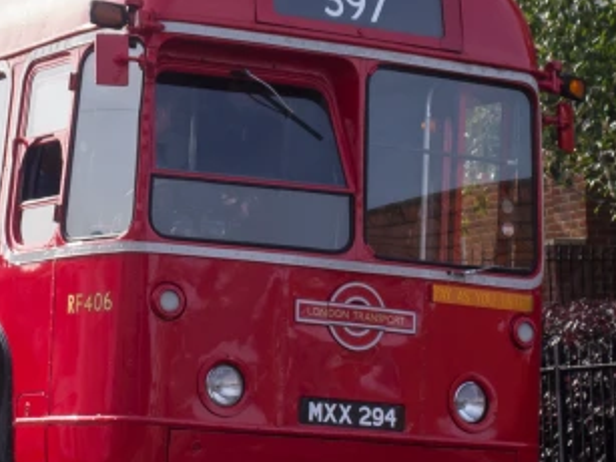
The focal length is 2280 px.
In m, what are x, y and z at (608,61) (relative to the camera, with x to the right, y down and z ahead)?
(2.27, -1.28, 17.50)

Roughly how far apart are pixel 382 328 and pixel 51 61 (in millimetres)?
2178

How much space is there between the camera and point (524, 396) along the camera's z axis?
11.8m

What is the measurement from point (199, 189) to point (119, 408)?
114 cm

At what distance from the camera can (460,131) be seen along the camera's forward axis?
11774 mm

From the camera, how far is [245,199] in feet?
36.3

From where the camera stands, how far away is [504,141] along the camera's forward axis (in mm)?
11924

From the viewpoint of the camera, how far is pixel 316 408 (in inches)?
435

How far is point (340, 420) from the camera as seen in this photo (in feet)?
36.5

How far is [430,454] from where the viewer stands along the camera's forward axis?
11.4 metres

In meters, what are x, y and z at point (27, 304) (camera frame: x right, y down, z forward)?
(-1.41, 0.37, 11.39)

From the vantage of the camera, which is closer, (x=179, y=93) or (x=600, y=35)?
(x=179, y=93)

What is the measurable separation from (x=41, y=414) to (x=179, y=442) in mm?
831

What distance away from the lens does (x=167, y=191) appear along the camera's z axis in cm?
1087

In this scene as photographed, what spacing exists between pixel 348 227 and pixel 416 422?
1.02 m

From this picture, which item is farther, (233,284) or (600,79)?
(600,79)

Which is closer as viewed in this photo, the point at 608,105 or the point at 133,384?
the point at 133,384

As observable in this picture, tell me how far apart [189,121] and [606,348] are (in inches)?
254

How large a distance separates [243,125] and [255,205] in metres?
0.39

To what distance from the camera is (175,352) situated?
1075 cm

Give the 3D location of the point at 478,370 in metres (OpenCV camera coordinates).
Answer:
(0.86, 0.71, 11.63)
